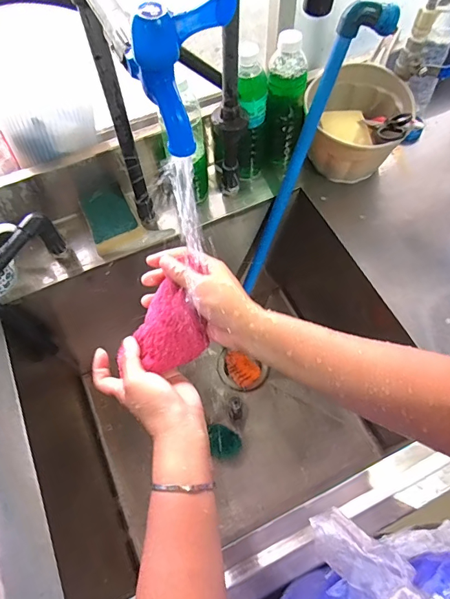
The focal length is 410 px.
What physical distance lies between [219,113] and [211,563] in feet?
1.732

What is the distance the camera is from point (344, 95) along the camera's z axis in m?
0.703

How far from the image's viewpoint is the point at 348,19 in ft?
1.673

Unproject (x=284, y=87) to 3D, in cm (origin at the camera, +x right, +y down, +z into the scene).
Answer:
(8.7, -30.8, 58.8)

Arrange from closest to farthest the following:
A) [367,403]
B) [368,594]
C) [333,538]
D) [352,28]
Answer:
[368,594], [333,538], [367,403], [352,28]

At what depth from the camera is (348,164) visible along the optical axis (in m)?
0.647

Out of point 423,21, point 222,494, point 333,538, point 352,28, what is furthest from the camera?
point 222,494

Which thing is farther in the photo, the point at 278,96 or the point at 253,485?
the point at 253,485

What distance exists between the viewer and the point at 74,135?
59.0 centimetres

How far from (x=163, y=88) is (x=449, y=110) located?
2.654ft

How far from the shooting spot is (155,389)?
0.391 meters

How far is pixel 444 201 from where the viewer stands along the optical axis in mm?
652

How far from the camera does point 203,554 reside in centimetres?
33.7

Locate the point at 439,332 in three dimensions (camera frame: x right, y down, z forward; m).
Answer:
(0.301, 0.047, 0.569)

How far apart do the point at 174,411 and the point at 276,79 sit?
18.94 inches

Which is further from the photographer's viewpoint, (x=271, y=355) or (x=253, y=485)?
(x=253, y=485)

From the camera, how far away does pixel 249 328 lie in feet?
1.296

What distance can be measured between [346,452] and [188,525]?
559mm

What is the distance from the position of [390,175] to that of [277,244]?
0.988 feet

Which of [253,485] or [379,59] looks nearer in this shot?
[379,59]

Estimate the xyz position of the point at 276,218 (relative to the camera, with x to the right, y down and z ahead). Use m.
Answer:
(0.089, -0.140, 0.701)

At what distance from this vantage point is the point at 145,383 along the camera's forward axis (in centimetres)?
39.3

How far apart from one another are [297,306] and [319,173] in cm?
36.5
